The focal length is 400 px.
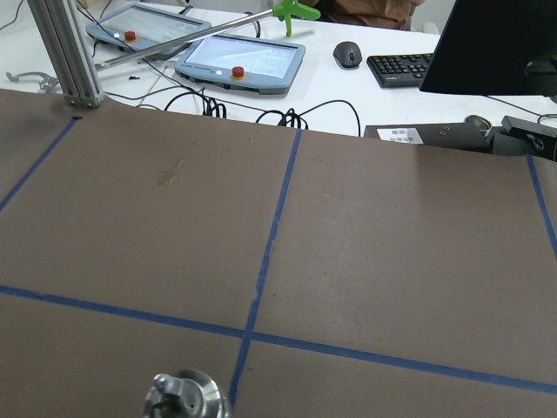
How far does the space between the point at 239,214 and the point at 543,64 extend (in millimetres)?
610

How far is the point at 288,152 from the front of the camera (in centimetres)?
68.5

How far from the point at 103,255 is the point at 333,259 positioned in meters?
0.308

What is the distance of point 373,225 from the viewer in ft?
1.926

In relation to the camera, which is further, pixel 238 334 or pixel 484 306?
pixel 484 306

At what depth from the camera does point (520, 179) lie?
66.1 cm

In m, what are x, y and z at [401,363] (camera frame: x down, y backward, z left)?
(0.176, -0.455, -0.138)

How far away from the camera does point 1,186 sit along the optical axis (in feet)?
1.998

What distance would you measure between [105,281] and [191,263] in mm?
107

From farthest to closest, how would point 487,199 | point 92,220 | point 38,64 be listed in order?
point 38,64
point 487,199
point 92,220

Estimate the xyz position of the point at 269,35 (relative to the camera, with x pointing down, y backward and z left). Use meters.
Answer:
(-0.501, -1.169, 0.030)

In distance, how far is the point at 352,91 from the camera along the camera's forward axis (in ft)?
3.296

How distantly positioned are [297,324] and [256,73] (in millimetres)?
696

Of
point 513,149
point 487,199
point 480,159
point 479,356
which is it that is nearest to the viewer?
point 479,356

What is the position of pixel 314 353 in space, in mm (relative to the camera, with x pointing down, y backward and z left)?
(167, -458, -40)

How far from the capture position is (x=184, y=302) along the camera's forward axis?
49.5 cm

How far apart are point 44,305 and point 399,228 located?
47.7cm

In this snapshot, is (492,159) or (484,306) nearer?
(484,306)

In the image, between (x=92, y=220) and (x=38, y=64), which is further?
(x=38, y=64)

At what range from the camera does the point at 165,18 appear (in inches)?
46.42

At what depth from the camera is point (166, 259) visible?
0.536 m

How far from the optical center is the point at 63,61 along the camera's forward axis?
67.6 cm

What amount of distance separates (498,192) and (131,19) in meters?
1.073
